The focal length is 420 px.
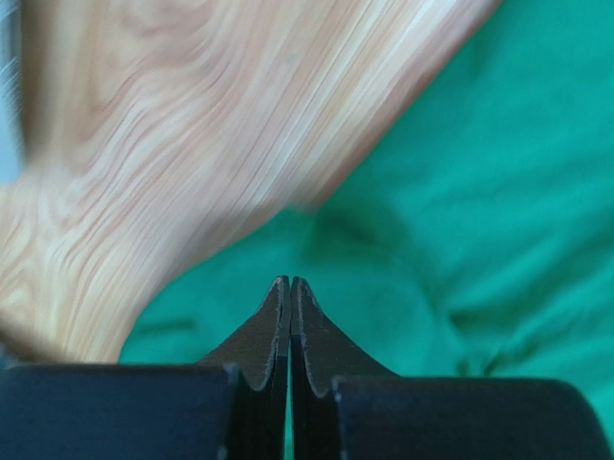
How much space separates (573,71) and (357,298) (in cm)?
10.8

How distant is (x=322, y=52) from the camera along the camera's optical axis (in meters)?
0.16

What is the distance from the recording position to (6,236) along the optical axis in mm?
232

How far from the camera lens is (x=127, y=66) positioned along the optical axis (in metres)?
0.17

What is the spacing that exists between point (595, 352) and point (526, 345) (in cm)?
3.0

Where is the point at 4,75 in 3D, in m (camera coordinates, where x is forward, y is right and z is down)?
(0.144, -0.106, -0.054)

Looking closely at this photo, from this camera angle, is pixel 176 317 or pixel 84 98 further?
pixel 176 317

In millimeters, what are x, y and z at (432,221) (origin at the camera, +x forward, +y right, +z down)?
(168, 49, -3)

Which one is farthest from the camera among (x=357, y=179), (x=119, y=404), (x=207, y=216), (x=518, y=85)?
(x=207, y=216)

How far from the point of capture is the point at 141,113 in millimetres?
182

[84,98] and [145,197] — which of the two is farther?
[145,197]

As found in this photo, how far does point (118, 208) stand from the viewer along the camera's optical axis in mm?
210

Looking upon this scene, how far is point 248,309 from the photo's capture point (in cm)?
19.0

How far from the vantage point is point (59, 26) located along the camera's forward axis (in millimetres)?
169

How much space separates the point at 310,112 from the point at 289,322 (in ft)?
0.32

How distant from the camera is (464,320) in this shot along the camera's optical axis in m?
0.18

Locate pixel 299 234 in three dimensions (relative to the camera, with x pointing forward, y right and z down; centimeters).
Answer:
(17.6, -0.3, 0.2)

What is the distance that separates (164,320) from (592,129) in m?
0.20

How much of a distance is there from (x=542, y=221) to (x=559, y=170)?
20mm

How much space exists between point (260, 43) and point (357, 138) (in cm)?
5.2

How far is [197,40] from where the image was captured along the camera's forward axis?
163mm

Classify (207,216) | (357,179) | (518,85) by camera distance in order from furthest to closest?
(207,216)
(357,179)
(518,85)

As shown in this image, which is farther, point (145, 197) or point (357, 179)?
point (145, 197)
